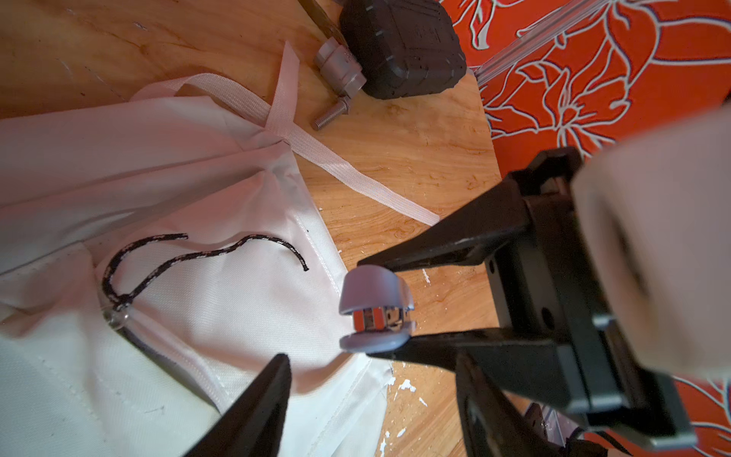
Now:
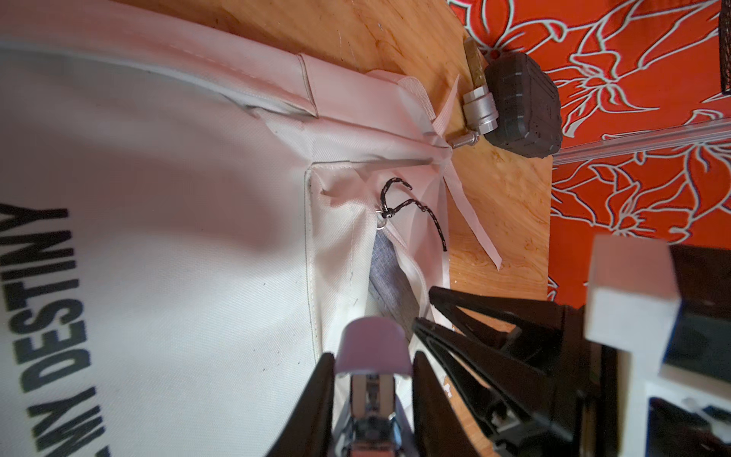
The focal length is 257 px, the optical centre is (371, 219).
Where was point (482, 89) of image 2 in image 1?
[327, 45]
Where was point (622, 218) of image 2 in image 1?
[562, 113]
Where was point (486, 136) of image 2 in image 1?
[367, 94]
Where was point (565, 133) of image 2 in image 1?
[478, 46]
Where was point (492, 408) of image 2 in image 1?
moved
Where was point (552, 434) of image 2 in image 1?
out of view
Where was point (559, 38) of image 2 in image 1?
out of view
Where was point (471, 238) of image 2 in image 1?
[387, 214]
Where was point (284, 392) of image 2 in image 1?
out of view
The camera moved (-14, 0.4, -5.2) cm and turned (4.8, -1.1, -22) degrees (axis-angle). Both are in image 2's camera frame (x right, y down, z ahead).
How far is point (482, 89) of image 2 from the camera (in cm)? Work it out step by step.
In image 1: (327, 45)
Lens distortion: small, but non-square pixels can throw off triangulation
Estimated depth ≈ 38.2 cm
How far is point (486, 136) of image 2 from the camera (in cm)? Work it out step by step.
In image 1: (367, 94)
Lens distortion: small, but non-square pixels can throw off triangulation
Estimated depth ≈ 46.1 cm
